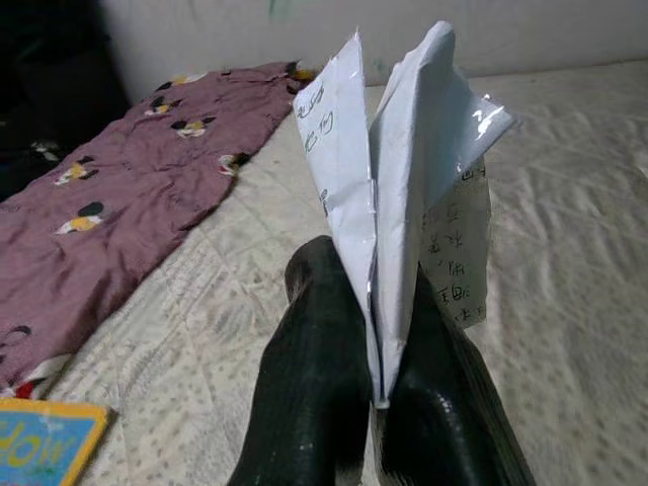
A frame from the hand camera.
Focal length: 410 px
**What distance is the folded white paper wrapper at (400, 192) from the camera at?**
2.6in

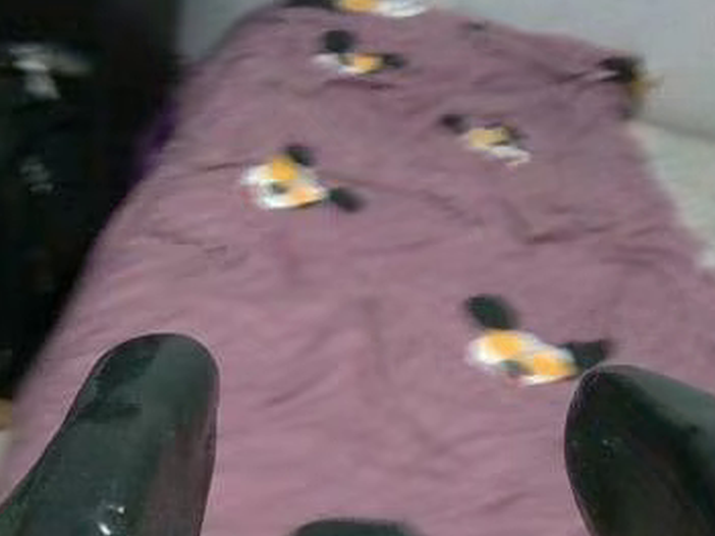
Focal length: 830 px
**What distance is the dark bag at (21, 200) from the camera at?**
39.4in

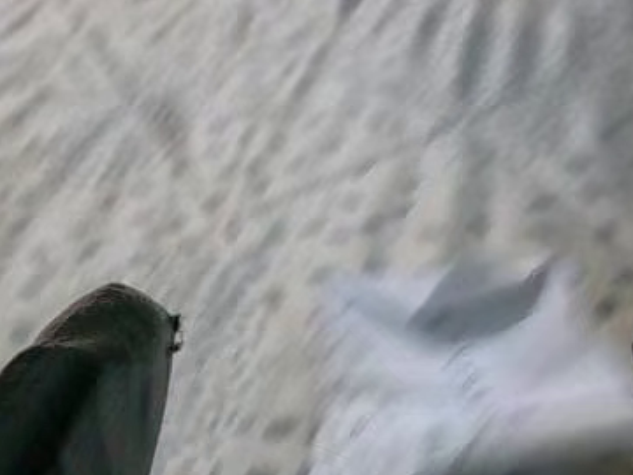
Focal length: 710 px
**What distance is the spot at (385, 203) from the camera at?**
9.6in

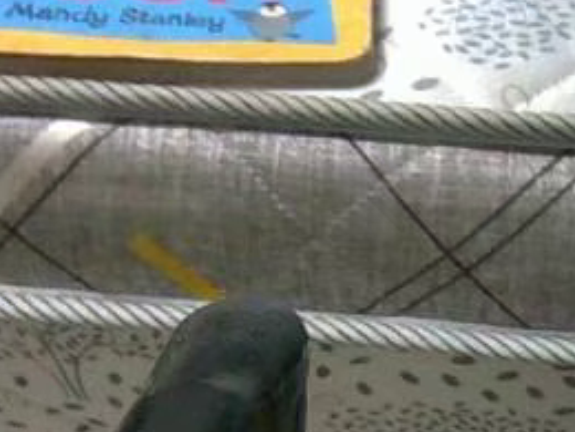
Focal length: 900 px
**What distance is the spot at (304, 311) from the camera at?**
12.1in

